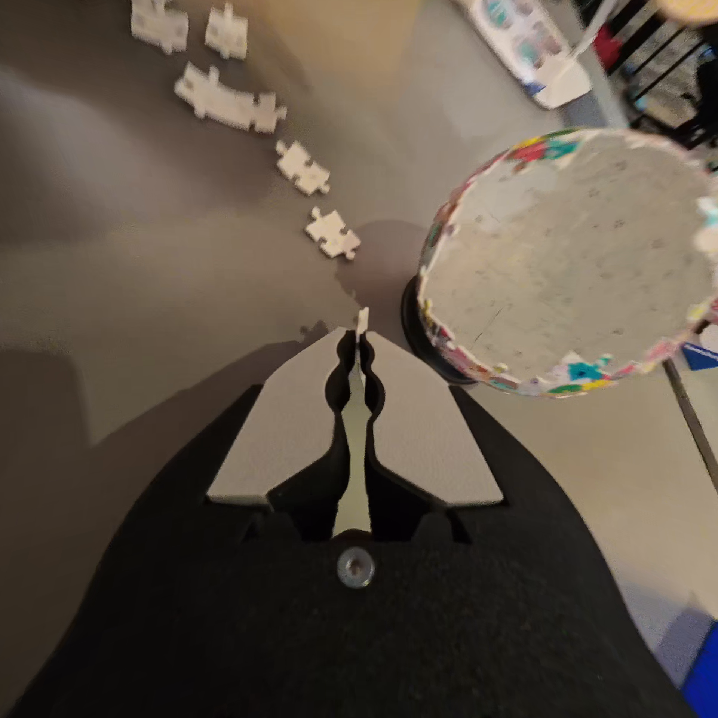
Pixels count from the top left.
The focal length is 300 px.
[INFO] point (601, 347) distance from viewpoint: 123 mm
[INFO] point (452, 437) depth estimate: 77 mm
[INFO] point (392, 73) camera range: 270 mm
